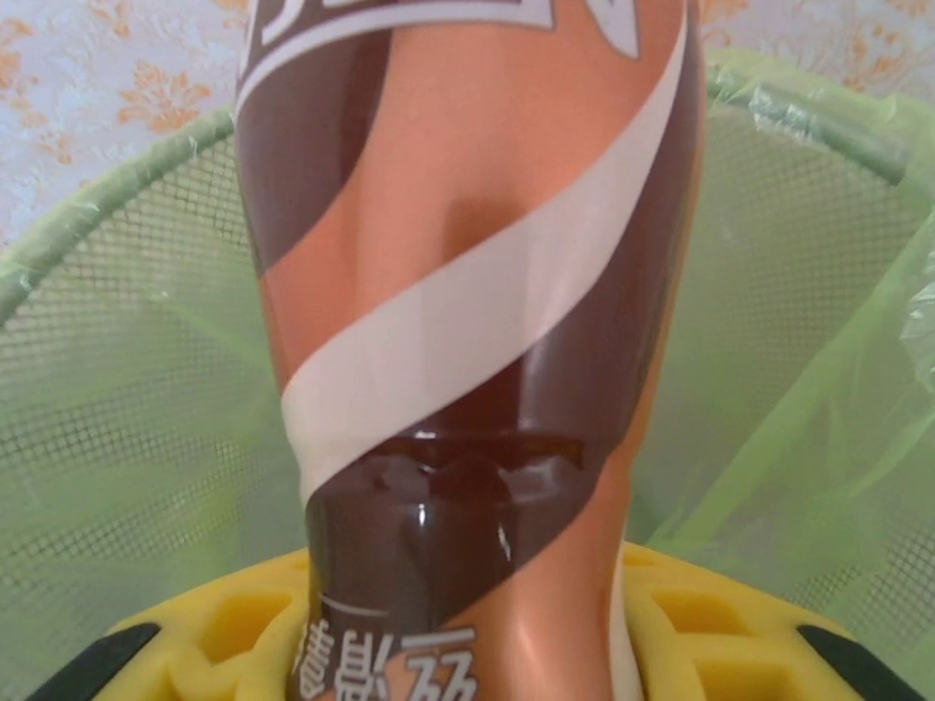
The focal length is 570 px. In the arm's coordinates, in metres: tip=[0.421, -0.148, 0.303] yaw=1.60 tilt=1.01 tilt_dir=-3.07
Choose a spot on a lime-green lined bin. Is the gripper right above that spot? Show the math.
Lime-green lined bin: pixel (130, 380)
Spot straight below the gripper: (475, 560)
Error right in the image ≈ -0.102 m
Error up in the image ≈ 0.059 m
Image right, in the arm's axes = (cos(yaw), sin(yaw)) = (cos(1.60), sin(1.60)) = (-0.029, 1.000)
Image up, in the arm's axes = (-sin(yaw), cos(yaw)) = (-1.000, -0.029)
Move = error right × image right + error up × image up = -0.102 × (-0.029, 1.000) + 0.059 × (-1.000, -0.029) = (-0.056, -0.104) m
Target = tip + move = (0.421, -0.148) + (-0.056, -0.104) = (0.365, -0.252) m
Distance to move = √((-0.056)² + (-0.104)²) = 0.118 m
Lined up (within 0.02 m)? 0.118 ≥ 0.02, so no
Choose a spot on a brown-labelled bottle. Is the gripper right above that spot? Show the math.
Brown-labelled bottle: pixel (469, 294)
Spot straight below the gripper: (475, 560)
Error right in the image ≈ 0.003 m
Error up in the image ≈ 0.015 m
Image right, in the arm's axes = (cos(yaw), sin(yaw)) = (cos(1.60), sin(1.60)) = (-0.029, 1.000)
Image up, in the arm's axes = (-sin(yaw), cos(yaw)) = (-1.000, -0.029)
Move = error right × image right + error up × image up = 0.003 × (-0.029, 1.000) + 0.015 × (-1.000, -0.029) = (-0.015, 0.003) m
Target = tip + move = (0.421, -0.148) + (-0.015, 0.003) = (0.406, -0.145) m
Distance to move = √((-0.015)² + 0.003²) = 0.015 m
Lined up (within 0.02 m)? 0.015 < 0.02, so yes
